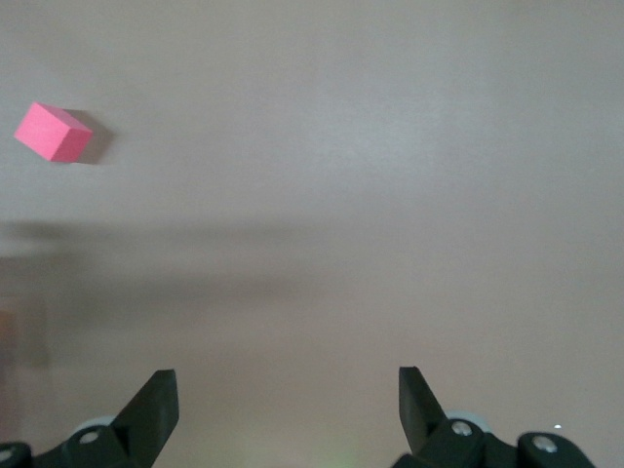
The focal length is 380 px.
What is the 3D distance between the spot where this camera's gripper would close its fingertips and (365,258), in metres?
0.469

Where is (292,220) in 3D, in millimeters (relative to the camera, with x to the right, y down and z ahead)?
(-36, -24, 612)

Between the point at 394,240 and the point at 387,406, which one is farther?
the point at 387,406

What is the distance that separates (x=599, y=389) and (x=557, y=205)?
343mm

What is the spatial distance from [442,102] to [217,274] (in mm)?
450

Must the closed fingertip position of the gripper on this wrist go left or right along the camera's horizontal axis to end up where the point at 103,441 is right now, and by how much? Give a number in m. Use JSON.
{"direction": "left", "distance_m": 0.046}

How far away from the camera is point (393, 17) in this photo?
559mm

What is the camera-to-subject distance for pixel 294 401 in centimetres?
66.7

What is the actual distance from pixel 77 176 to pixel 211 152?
0.724 ft

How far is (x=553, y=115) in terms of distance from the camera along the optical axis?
580 millimetres

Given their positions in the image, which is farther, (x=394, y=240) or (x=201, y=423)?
(x=201, y=423)

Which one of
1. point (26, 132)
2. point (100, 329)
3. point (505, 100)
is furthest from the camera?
point (100, 329)

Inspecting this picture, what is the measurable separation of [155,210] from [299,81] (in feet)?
1.008

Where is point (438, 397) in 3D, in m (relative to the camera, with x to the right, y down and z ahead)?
(0.219, 0.286, 0.664)

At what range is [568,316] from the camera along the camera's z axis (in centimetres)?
63.7

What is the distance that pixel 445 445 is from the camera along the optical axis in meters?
0.098

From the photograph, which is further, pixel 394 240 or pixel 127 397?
pixel 127 397

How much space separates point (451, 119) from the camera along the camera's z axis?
583 millimetres

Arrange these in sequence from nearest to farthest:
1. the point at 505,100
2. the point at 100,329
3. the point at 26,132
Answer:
1. the point at 26,132
2. the point at 505,100
3. the point at 100,329

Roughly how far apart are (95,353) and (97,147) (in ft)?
1.158

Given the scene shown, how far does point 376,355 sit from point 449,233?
242mm

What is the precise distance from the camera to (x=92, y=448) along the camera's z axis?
0.322 ft

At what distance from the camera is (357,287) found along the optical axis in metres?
0.631

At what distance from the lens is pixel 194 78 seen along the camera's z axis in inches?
22.63

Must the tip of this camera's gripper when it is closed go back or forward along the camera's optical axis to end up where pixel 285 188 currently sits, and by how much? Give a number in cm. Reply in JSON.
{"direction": "forward", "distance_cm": 43.9}

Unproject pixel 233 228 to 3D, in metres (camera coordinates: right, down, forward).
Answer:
(-0.132, -0.011, 0.615)

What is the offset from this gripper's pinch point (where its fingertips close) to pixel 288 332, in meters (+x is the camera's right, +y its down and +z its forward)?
(-0.034, 0.107, 0.482)
